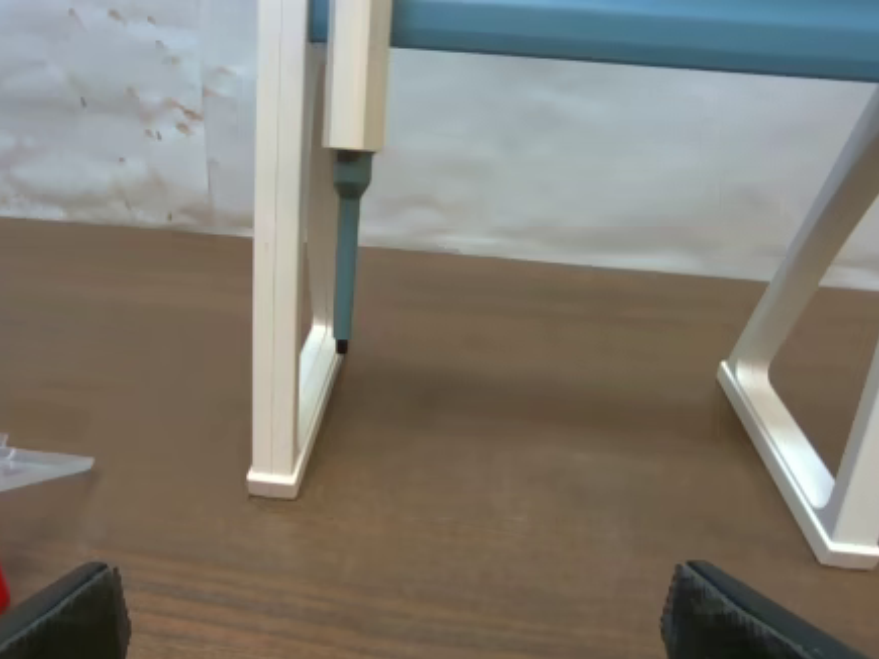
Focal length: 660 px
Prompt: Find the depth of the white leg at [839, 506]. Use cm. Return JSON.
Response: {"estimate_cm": 30.5}

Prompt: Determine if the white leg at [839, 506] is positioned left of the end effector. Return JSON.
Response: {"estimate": false}

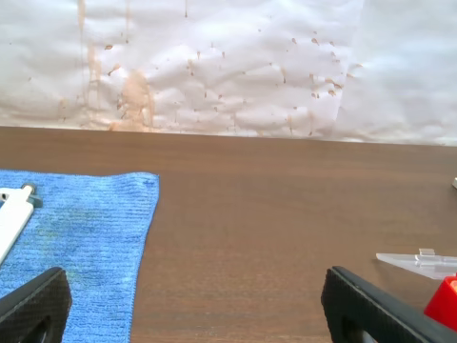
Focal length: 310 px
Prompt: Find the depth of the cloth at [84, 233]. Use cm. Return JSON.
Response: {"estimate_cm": 35.1}

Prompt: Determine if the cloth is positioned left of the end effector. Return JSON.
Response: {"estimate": true}

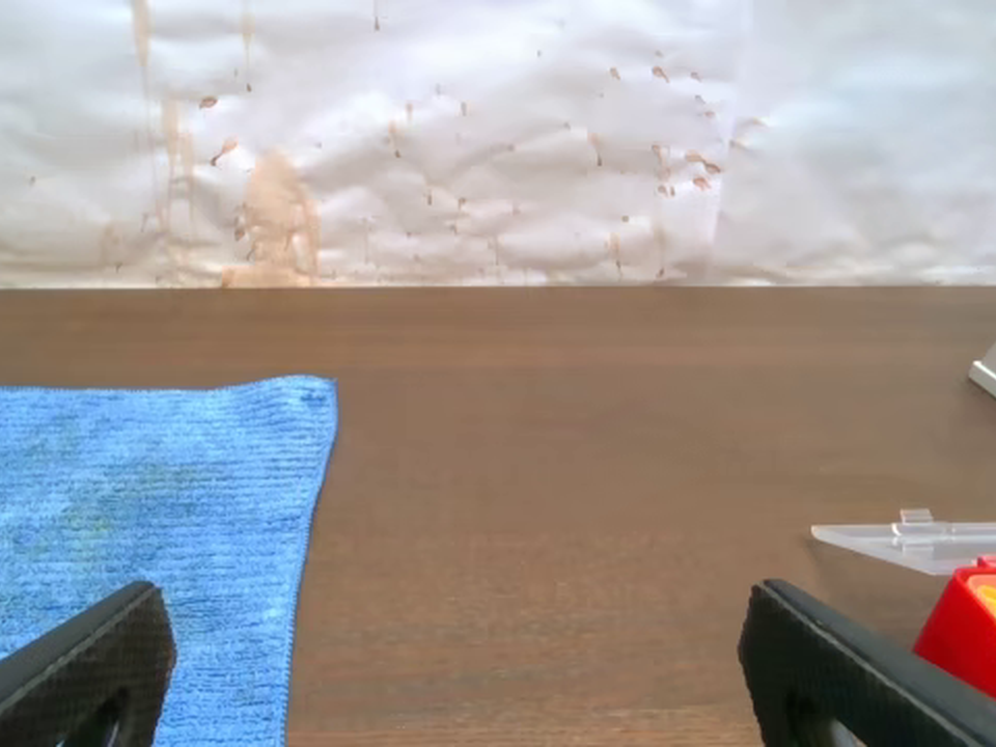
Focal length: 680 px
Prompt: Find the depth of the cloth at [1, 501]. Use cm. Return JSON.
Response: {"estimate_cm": 35.2}

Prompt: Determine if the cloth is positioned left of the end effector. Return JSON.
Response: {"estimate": true}

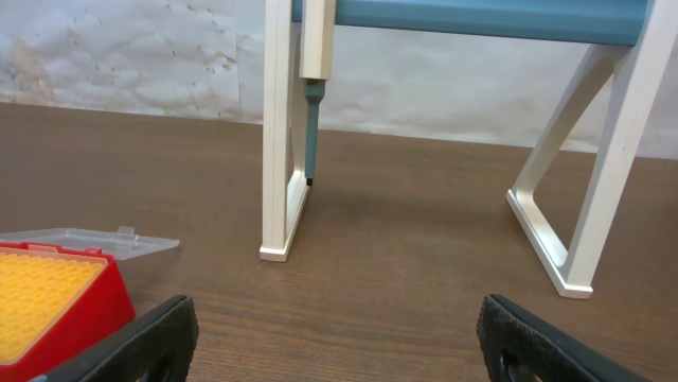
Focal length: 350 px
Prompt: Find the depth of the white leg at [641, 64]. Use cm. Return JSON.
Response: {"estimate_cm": 24.3}

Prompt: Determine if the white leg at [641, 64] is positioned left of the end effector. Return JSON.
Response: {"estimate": false}

